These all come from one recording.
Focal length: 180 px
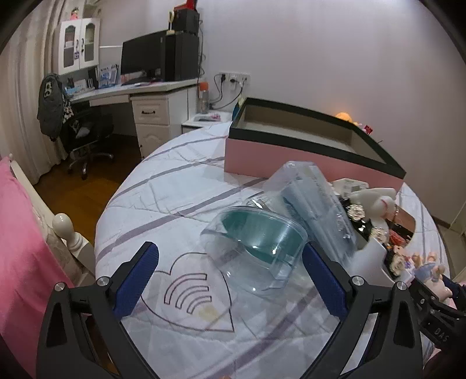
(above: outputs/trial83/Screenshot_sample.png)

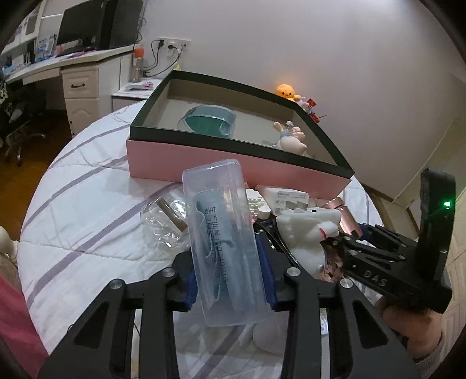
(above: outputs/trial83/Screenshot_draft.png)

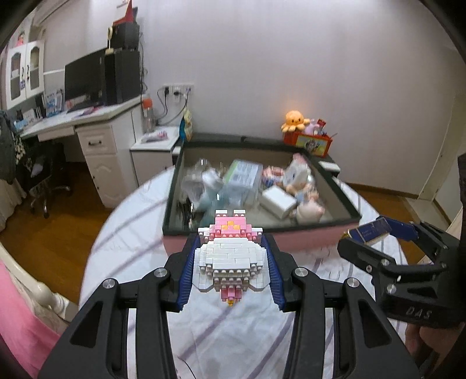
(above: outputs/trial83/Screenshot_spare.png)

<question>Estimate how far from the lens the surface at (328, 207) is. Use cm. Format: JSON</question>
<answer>{"answer_cm": 30.3}</answer>
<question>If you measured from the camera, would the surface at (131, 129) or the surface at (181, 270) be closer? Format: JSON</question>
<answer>{"answer": "surface at (181, 270)"}</answer>
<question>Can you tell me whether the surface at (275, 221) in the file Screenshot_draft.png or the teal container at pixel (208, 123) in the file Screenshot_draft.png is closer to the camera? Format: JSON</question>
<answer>{"answer": "surface at (275, 221) in the file Screenshot_draft.png"}</answer>
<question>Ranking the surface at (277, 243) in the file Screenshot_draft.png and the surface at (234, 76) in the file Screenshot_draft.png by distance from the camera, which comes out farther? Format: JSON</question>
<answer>{"answer": "surface at (234, 76) in the file Screenshot_draft.png"}</answer>
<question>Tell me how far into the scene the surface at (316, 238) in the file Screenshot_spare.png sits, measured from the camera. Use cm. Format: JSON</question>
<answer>{"answer_cm": 21.9}</answer>
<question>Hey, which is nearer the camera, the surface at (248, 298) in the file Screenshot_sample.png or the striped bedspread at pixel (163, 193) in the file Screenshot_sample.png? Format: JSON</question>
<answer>{"answer": "surface at (248, 298) in the file Screenshot_sample.png"}</answer>
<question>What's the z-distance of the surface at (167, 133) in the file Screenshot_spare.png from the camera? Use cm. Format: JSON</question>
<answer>{"answer_cm": 112.5}</answer>
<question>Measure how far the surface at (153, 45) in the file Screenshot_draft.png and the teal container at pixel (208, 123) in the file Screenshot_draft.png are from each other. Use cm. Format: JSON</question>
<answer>{"answer_cm": 129.5}</answer>
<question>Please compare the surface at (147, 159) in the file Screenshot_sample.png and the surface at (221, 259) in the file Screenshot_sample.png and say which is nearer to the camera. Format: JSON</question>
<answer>{"answer": "surface at (221, 259) in the file Screenshot_sample.png"}</answer>
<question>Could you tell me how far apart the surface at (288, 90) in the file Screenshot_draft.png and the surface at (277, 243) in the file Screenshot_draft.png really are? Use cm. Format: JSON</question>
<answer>{"answer_cm": 122.7}</answer>
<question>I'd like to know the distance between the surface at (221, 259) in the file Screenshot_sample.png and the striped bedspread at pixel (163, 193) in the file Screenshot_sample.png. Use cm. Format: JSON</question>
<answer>{"answer_cm": 9.7}</answer>
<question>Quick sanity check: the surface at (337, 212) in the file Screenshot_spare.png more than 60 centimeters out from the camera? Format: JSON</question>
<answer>{"answer": false}</answer>
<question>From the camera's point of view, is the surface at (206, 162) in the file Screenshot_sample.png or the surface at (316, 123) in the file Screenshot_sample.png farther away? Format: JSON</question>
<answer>{"answer": "surface at (316, 123) in the file Screenshot_sample.png"}</answer>
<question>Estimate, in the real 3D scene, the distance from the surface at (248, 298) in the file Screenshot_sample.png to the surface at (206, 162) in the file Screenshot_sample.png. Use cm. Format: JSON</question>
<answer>{"answer_cm": 17.9}</answer>
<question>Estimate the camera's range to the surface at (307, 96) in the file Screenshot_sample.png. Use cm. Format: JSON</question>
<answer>{"answer_cm": 112.2}</answer>
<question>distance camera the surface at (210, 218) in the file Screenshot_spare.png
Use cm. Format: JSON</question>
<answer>{"answer_cm": 21.8}</answer>
